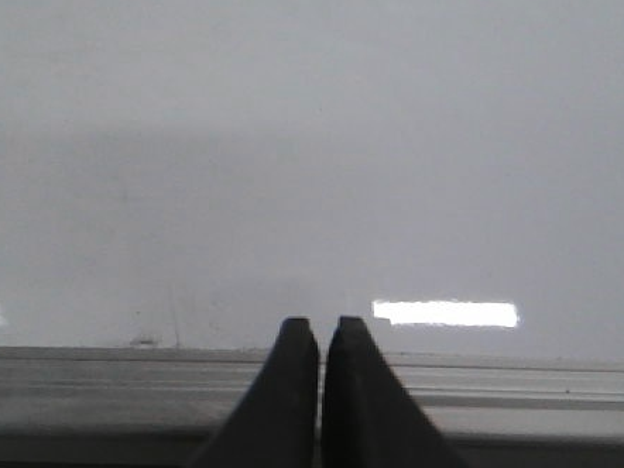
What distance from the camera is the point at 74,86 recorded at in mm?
173

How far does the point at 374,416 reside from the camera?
8.5cm

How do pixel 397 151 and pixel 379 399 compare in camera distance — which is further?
pixel 397 151

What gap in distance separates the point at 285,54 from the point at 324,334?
90mm

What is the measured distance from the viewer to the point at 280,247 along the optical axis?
6.77 inches

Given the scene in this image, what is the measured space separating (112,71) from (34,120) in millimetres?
22

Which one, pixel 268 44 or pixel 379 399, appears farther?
pixel 268 44

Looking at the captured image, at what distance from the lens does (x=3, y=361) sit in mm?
173

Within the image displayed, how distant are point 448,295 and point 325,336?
0.245 ft

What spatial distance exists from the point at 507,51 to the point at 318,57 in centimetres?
4.9

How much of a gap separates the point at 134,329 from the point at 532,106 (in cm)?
11.4

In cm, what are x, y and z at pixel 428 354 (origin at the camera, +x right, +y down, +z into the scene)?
(2.8, 2.9, 17.3)

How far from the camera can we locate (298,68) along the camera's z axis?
17.3cm

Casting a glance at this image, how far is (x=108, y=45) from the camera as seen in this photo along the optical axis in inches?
6.80

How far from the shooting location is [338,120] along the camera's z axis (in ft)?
0.566

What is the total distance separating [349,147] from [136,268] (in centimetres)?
6.0

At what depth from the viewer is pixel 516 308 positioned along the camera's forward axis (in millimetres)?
175

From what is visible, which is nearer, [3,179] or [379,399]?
[379,399]

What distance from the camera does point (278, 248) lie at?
17.2cm

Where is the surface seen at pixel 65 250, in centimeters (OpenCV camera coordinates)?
(-6.0, 0.4, 17.2)

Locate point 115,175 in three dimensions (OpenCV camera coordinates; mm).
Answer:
(-49, -15, 172)
